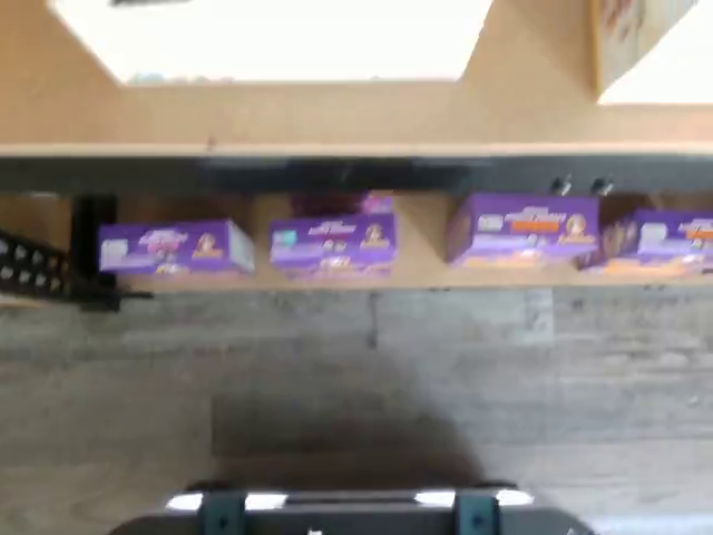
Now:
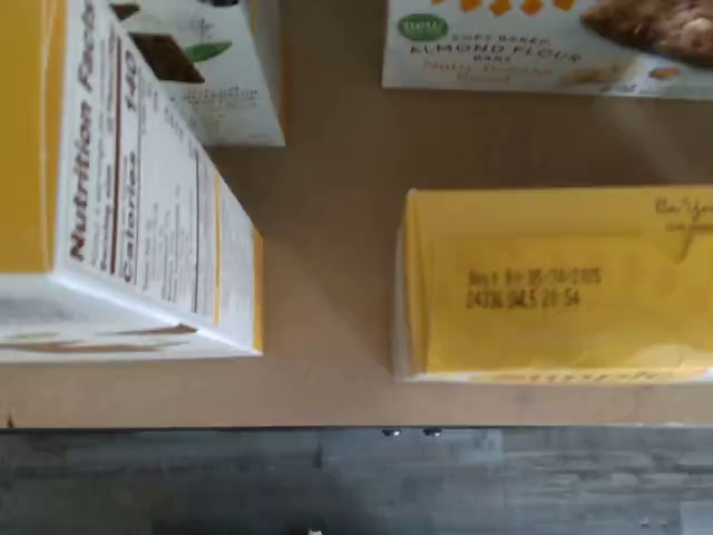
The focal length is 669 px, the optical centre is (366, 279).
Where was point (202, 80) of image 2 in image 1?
out of view
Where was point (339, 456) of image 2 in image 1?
[393, 337]
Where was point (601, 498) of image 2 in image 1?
[650, 378]
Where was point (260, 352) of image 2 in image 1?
[462, 73]
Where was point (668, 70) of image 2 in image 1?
out of view
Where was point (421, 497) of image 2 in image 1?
[474, 376]
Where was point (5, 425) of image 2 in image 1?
[207, 145]
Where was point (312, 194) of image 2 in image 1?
out of view
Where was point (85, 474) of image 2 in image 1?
[144, 353]
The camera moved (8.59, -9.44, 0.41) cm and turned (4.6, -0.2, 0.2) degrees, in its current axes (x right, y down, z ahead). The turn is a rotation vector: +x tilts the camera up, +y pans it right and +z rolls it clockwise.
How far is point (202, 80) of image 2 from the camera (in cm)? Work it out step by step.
In image 1: out of view, so can't triangulate
Depth ~ 24.0 cm
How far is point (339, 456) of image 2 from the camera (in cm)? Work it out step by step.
In image 1: (393, 337)
Lens distortion: small
Without the rotation = (393, 337) rotated by (-4.6, 0.2, -0.2) degrees = (396, 392)
Disparity in y = 392 - 456 = -64 px
Pixels from centre = 392 - 279 = 113 px
Depth = (focal length * move down - pixels from centre * move ahead) / disparity = (669 * (-9.44) - 113 * 0.41) / (-64) = (-6315.36 - 46.33) / (-64) = -6361.69 / (-64) = 99.4 cm
